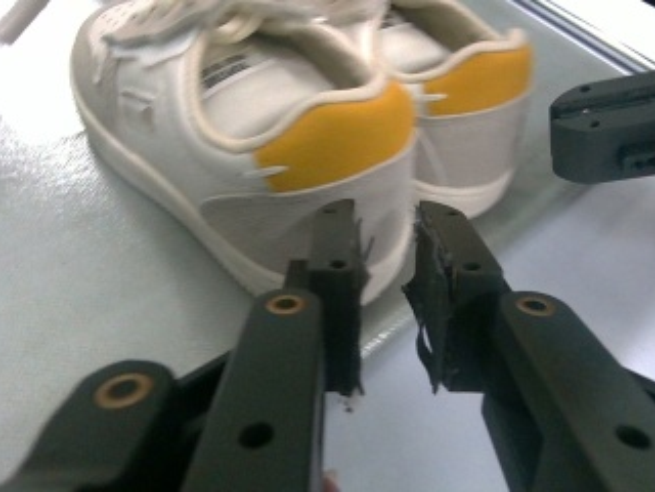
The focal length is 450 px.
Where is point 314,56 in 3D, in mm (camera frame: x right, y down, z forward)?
(-4, -57, 133)

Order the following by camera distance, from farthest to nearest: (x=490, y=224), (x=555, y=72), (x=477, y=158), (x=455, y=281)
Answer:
(x=555, y=72) > (x=490, y=224) > (x=477, y=158) > (x=455, y=281)

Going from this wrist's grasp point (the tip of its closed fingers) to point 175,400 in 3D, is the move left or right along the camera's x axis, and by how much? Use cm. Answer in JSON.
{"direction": "left", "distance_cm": 3.3}

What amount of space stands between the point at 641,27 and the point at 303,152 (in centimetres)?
35.3

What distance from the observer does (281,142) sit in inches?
4.39

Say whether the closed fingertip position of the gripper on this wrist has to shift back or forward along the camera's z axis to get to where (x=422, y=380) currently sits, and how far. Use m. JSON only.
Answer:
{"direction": "forward", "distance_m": 0.032}

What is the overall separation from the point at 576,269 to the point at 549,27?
21.0 centimetres

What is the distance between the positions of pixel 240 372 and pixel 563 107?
0.447 feet

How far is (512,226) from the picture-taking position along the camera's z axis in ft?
0.588

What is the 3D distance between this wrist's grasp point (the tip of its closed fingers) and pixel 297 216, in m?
0.020

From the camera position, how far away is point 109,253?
0.152 meters

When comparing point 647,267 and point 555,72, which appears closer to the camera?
point 647,267

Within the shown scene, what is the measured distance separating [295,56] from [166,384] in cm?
10.6

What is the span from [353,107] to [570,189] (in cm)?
13.9

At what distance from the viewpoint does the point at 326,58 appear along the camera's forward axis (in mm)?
131

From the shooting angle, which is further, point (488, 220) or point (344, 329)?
point (488, 220)

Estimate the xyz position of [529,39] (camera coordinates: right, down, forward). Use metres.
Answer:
(0.132, -0.135, 0.281)

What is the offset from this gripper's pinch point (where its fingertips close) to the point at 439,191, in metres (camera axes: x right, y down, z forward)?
(0.029, -0.015, 0.055)

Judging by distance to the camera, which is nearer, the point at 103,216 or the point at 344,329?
the point at 344,329

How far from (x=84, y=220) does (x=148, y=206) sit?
0.068 feet

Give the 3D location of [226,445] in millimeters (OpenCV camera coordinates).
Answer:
(-11, 22, 50)

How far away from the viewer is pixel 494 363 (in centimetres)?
7.6

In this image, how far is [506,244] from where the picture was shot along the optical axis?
0.575 ft

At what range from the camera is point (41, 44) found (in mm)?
212

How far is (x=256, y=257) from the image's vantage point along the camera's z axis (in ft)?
0.418

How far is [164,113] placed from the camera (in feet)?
0.431

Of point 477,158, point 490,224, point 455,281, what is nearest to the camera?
point 455,281
